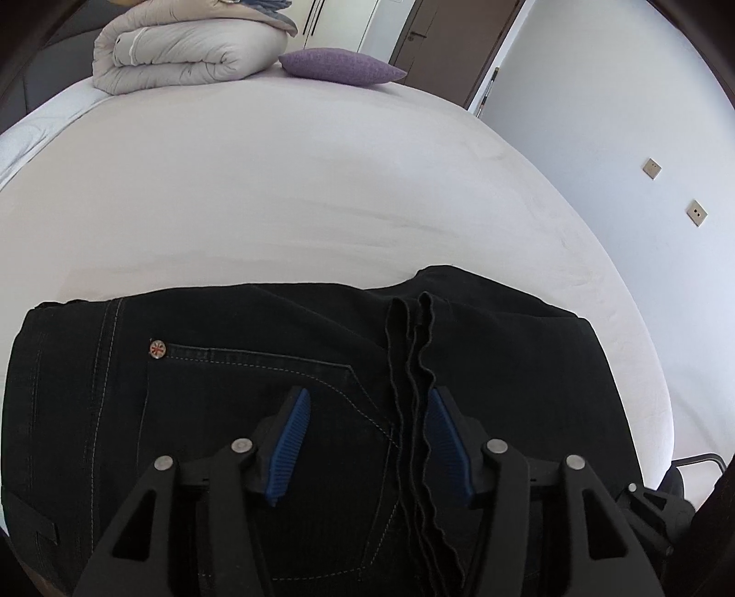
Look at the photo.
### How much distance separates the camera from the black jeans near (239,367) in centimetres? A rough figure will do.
around 13 centimetres

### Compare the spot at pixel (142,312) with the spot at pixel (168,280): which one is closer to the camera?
the spot at pixel (142,312)

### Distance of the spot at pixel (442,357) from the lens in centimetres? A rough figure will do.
around 15 centimetres

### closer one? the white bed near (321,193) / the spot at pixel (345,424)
the spot at pixel (345,424)

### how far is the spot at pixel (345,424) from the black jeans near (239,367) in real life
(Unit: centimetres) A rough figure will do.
around 6 centimetres

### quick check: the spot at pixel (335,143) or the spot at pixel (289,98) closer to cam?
the spot at pixel (335,143)

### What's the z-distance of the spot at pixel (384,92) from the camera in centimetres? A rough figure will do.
around 77 centimetres

